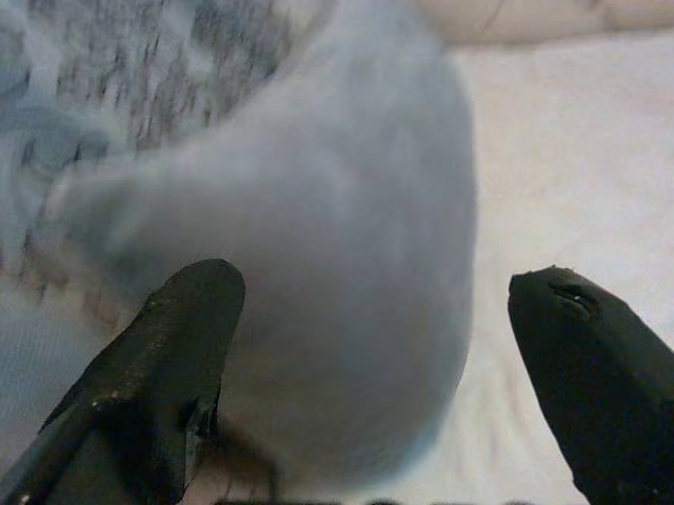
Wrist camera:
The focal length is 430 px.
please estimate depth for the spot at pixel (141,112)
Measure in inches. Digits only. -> 9.0
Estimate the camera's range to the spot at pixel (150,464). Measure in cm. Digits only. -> 6.3
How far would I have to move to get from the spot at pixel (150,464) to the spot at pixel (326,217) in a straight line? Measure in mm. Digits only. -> 140
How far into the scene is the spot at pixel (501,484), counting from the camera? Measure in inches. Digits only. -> 10.9
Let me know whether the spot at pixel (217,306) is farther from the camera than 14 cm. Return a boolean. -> False
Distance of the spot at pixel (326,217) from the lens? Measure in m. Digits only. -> 0.193
